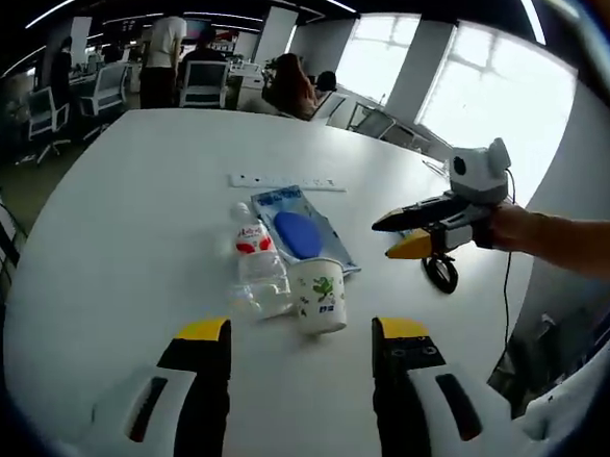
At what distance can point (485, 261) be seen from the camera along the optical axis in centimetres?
56.4

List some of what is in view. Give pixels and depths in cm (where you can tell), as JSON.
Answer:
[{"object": "blue pouch", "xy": [301, 229], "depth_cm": 38.0}, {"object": "water bottle", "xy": [257, 264]}, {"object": "people", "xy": [160, 47]}]

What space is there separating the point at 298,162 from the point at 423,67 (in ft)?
9.590

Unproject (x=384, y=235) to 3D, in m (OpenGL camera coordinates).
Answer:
(0.177, -0.017, -0.467)

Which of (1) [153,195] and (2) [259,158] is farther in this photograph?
(2) [259,158]

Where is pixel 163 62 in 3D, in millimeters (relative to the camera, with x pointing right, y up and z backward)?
(-1358, 1594, -1324)

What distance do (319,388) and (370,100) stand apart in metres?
3.744

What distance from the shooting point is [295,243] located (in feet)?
1.151

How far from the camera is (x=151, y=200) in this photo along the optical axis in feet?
1.072

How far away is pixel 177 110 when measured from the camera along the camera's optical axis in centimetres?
70.4

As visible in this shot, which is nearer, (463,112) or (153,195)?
(153,195)

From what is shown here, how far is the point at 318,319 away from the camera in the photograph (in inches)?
8.92

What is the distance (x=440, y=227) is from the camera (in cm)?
19.8

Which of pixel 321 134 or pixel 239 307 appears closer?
pixel 239 307

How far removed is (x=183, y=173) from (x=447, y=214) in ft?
1.605

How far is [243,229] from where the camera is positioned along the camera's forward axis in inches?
10.98

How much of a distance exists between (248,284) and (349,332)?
149mm

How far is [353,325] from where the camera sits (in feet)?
0.925
